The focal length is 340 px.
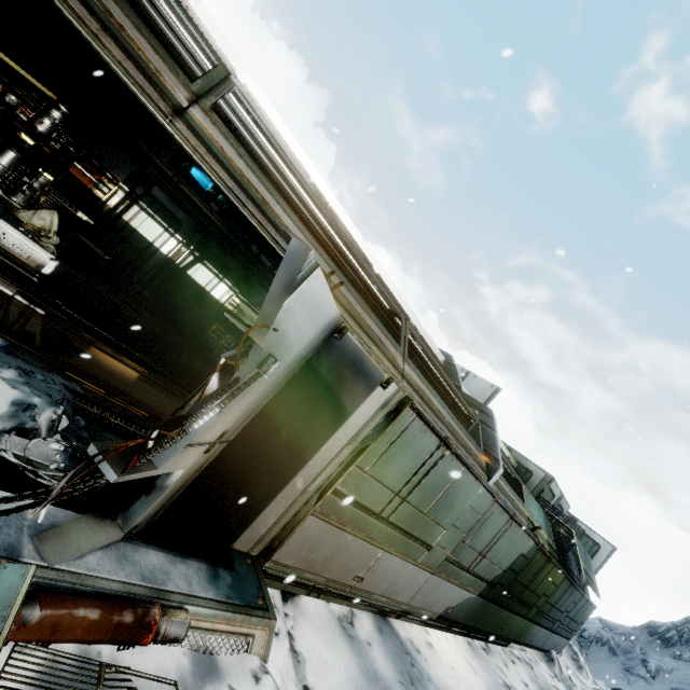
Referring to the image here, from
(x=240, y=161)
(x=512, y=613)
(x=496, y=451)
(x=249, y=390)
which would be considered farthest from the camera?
(x=512, y=613)

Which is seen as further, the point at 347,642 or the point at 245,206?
the point at 347,642

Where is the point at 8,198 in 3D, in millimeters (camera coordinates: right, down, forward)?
(-7721, -3348, 7906)

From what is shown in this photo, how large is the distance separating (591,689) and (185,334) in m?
22.8

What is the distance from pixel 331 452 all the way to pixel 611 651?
107 feet

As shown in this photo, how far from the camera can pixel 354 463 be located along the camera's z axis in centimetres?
425

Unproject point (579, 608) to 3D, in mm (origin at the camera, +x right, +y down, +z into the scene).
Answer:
(9022, 10142, 13273)

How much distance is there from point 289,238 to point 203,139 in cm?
132

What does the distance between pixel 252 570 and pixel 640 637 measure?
37921mm

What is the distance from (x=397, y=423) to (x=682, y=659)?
36340 mm

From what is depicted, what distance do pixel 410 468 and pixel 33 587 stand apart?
12.7 feet

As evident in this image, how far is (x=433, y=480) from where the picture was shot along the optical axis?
5.16m

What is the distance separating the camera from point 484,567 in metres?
7.32

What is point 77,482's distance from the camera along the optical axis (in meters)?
2.23

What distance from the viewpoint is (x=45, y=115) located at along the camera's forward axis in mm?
6668

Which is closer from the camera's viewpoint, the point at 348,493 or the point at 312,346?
the point at 312,346

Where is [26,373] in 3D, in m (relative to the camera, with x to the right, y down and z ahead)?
(-3.73, 0.33, 4.04)

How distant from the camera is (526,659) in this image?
11242mm

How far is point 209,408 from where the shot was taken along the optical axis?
8.83 feet

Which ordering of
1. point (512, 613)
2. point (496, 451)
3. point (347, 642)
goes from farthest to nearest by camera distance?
point (512, 613) → point (496, 451) → point (347, 642)

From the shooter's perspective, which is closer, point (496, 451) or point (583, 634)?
point (496, 451)

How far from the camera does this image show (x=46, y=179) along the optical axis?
23.0 feet

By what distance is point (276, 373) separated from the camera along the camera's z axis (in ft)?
9.85
